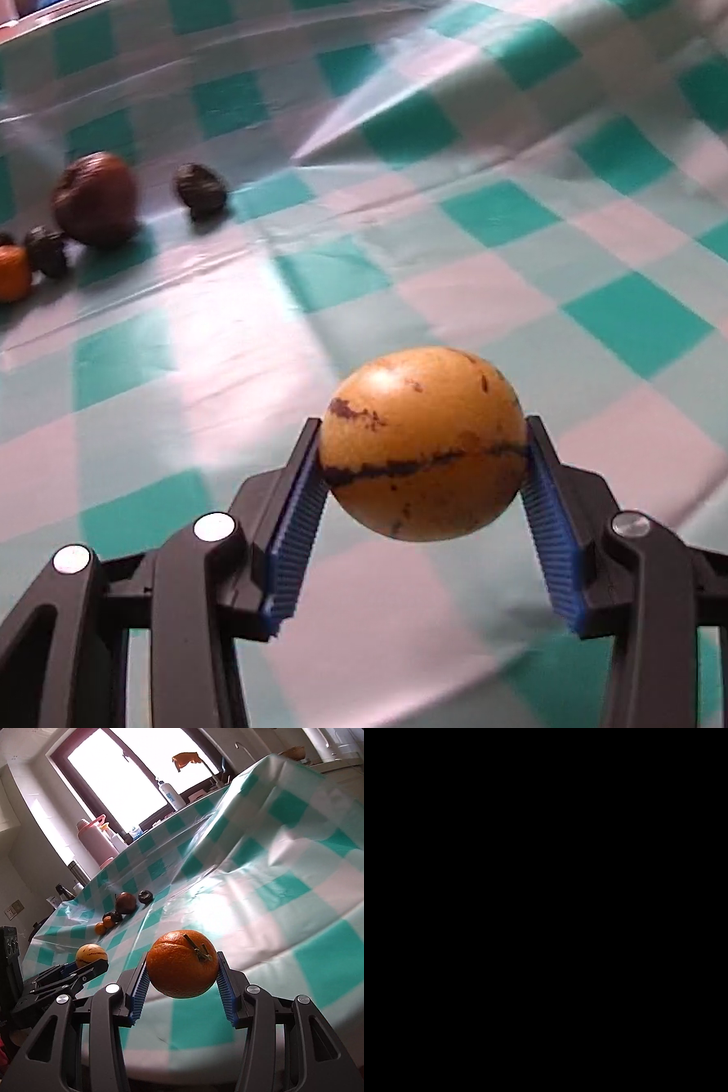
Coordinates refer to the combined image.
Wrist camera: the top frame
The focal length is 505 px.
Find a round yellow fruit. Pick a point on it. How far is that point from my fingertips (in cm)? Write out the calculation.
Where the fingertips would meet: pixel (424, 439), depth ≈ 13.1 cm
Round yellow fruit: pixel (420, 436), depth ≈ 9.2 cm
Forward = object depth − fingertip depth = 9.2 − 13.1 = -3.9 cm
Right of the fingertips ≈ -0.1 cm
Down from the fingertips ≈ -1.1 cm
Total distance = √(forward² + right² + down²) = √((-3.9)² + (-0.1)² + (-1.1)²) = 4.1 cm
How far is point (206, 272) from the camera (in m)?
0.265
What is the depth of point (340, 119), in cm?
37.2
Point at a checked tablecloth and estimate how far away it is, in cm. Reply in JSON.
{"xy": [509, 227], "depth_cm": 28.4}
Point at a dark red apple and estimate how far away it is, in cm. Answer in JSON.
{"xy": [93, 201], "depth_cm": 26.3}
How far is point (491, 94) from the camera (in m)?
0.343
